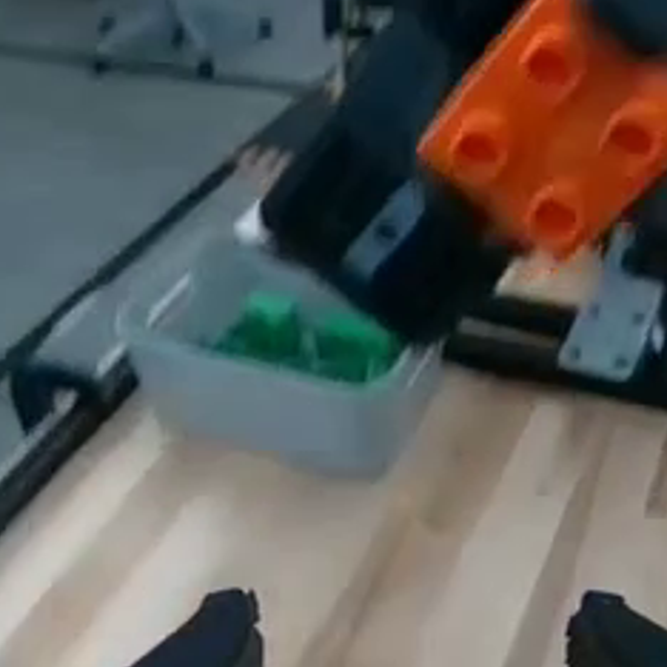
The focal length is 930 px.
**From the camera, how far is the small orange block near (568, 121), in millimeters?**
140

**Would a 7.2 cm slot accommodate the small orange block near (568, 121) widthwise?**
yes

